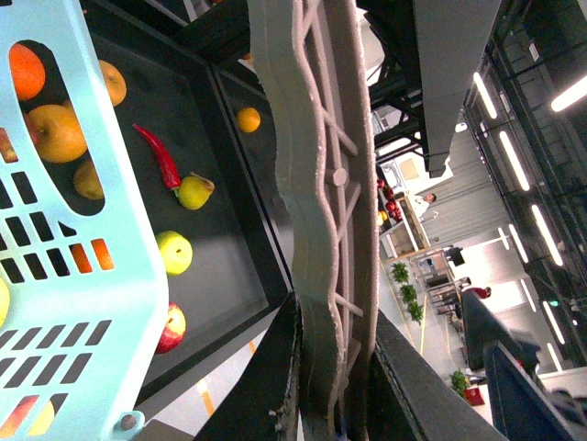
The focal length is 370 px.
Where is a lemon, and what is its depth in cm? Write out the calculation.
Pixel: (194, 192)
Endpoints: (188, 207), (201, 176)
Span in pixels = sqrt((201 - 188)^2 + (207 - 176)^2) = 34 px
Real span ≈ 7.0 cm
Distance from the camera = focal length * real span / span in pixels = 370 * 7.0 / 34 = 76.2 cm
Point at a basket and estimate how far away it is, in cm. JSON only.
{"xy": [80, 334], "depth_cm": 24.0}
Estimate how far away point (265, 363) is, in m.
0.067
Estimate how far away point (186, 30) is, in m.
0.931
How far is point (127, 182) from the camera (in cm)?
22.9
